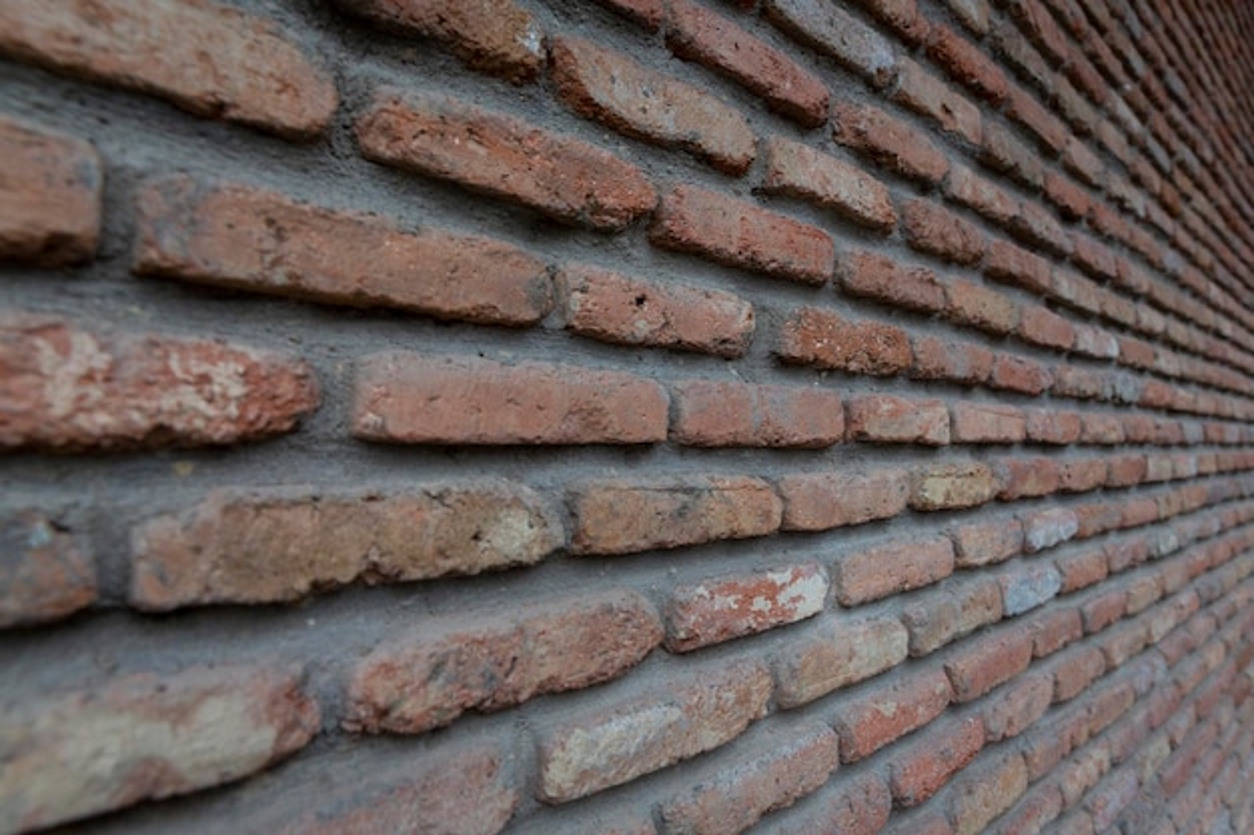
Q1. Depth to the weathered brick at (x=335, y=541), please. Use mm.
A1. Roughly 394 millimeters.

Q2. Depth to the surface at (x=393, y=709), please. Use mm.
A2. Roughly 404 millimeters.

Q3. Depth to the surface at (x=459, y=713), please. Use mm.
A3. Roughly 425 millimeters.

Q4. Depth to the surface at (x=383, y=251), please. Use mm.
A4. Roughly 412 millimeters.

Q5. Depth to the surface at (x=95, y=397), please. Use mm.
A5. Roughly 334 millimeters.

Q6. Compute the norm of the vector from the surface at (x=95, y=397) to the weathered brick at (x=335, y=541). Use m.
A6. Roughly 0.11 meters.

